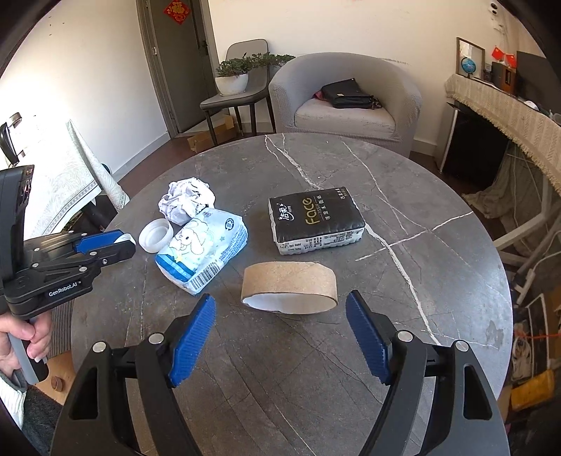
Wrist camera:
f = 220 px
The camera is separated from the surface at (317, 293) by 12 cm.
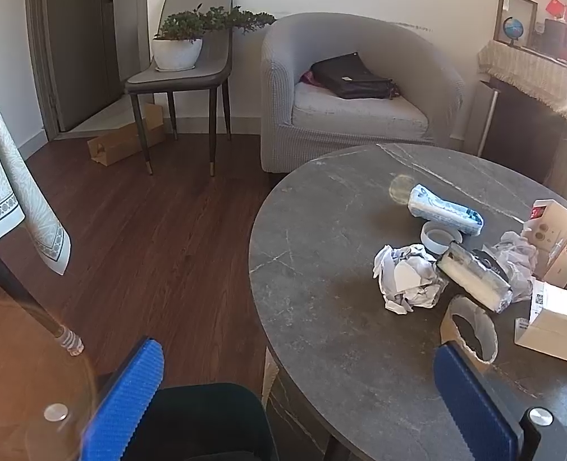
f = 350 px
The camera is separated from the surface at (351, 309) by 24 cm.
